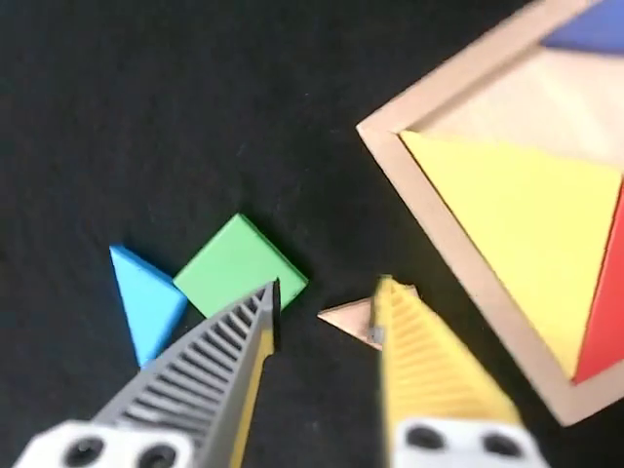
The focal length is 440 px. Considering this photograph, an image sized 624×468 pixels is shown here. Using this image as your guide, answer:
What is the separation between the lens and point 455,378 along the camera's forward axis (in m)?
0.091

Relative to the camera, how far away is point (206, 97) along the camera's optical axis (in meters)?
0.168

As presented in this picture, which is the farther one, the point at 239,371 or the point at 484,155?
the point at 484,155

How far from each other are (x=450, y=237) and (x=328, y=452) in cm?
9.1

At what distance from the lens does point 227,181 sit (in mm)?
168

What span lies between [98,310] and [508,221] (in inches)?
6.19

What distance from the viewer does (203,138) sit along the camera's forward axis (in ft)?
0.554

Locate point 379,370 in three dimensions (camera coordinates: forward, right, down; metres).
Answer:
(0.160, 0.028, 0.051)

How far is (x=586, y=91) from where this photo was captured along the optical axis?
0.479 ft

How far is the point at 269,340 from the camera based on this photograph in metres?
0.116

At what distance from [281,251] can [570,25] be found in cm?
12.3

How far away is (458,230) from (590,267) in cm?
4.3

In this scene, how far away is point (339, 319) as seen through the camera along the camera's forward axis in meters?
0.158

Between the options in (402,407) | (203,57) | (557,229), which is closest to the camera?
(402,407)

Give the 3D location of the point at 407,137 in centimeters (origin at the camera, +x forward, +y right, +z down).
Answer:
(15.4, 3.7, -3.1)

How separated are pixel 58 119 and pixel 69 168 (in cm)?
2.0

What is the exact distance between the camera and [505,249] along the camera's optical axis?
0.491 ft

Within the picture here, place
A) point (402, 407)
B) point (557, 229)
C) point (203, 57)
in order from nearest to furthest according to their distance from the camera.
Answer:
point (402, 407) → point (557, 229) → point (203, 57)

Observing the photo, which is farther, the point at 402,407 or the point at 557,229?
the point at 557,229

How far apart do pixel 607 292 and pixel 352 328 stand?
8.4 cm

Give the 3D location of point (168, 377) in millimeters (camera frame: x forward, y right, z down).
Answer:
(90, -27, 30)

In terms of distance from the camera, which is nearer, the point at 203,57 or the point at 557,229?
the point at 557,229

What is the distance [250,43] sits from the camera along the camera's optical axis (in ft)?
0.540
